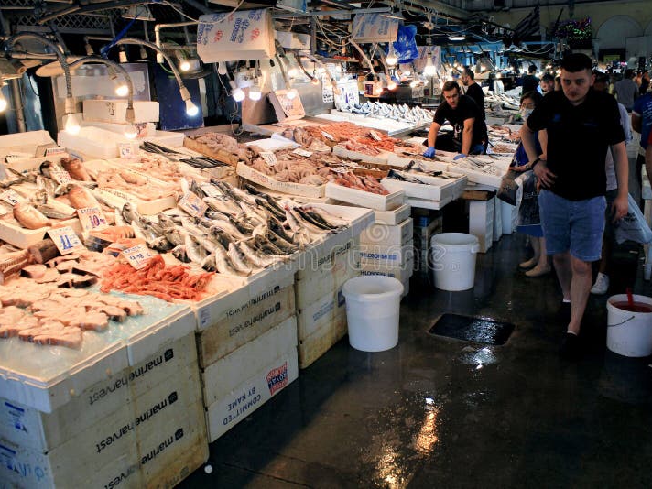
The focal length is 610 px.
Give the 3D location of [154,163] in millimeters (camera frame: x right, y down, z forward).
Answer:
(-1741, -822, 6192)

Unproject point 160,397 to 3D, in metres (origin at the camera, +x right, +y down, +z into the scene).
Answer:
(-0.92, 0.85, 3.39)

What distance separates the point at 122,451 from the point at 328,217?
270cm

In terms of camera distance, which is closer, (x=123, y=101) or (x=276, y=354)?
(x=276, y=354)

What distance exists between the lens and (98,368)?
9.31 ft

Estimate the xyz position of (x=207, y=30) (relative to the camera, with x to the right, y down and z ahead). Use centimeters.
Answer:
(-122, -220, 629)

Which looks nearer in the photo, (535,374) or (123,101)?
(535,374)

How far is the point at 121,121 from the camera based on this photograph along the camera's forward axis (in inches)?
272

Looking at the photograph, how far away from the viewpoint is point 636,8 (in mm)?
30594

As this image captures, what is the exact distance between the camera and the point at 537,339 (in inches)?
209

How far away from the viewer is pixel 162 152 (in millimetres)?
6753

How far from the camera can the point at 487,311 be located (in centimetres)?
595

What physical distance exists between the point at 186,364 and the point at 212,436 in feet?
2.07

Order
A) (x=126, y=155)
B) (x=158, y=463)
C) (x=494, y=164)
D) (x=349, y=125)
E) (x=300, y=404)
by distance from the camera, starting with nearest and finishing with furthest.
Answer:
1. (x=158, y=463)
2. (x=300, y=404)
3. (x=126, y=155)
4. (x=494, y=164)
5. (x=349, y=125)

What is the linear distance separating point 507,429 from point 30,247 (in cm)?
332

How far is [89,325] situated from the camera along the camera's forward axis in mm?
3027

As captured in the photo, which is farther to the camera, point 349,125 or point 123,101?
point 349,125

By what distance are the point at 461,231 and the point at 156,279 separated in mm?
5146

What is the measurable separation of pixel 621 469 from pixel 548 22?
33.1 metres

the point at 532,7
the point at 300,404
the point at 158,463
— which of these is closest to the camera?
the point at 158,463

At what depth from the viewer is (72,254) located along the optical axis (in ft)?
13.5

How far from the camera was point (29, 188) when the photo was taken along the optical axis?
5.06 metres

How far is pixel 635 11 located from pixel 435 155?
2851cm
